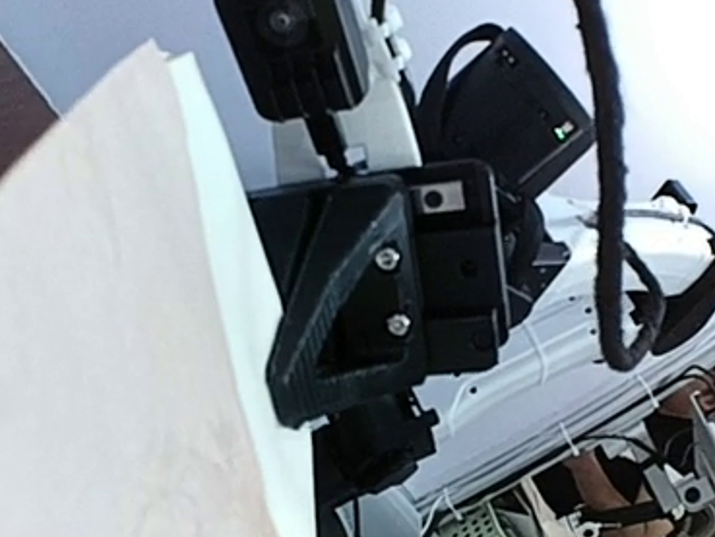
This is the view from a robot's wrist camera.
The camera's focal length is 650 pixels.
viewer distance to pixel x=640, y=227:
41.0 cm
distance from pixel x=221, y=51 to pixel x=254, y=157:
11.7 cm
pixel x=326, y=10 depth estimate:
17.3 cm
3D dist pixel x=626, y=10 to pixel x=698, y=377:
42.6 cm
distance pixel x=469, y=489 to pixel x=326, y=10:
71.0 cm
